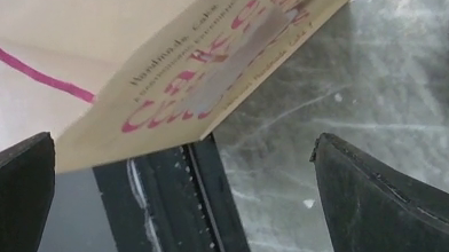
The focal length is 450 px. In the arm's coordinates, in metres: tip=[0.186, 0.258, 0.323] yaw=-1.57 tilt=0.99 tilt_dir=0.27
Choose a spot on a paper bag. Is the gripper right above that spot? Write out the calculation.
Paper bag: at (119, 41)
Going straight down, the gripper lands at: (319, 124)
Offset right in the picture ≈ -0.058 m
Offset up in the picture ≈ 0.043 m
Picture right, in the arm's axes = (cos(yaw), sin(yaw)) = (cos(-1.57), sin(-1.57)) = (0.001, -1.000)
Picture up, in the arm's axes = (-sin(yaw), cos(yaw)) = (1.000, 0.001)
Move = offset right * picture right + offset up * picture up = -0.058 * (0.001, -1.000) + 0.043 * (1.000, 0.001) = (0.043, 0.058) m
New position = tip + move = (0.186, 0.258) + (0.043, 0.058) = (0.229, 0.316) m
Length of the move = sqrt(0.043^2 + 0.058^2) = 0.072 m
Lined up (within 0.02 m)? 0.072 >= 0.02, so no
